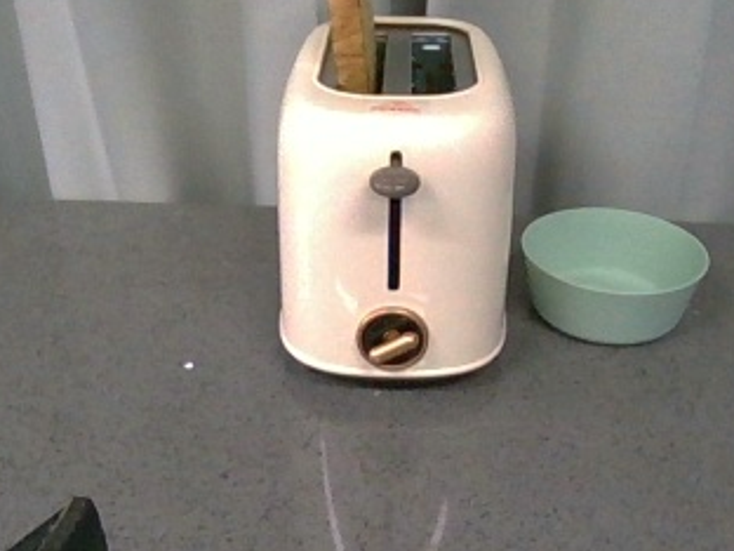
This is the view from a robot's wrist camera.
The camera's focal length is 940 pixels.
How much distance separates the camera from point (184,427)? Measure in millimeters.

514 mm

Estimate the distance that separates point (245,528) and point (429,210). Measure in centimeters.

18.0 cm

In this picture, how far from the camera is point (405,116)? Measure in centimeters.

47.0 cm

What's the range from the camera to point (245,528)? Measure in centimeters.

44.0 cm

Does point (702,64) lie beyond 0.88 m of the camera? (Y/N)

N

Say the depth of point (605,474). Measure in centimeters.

47.7 cm

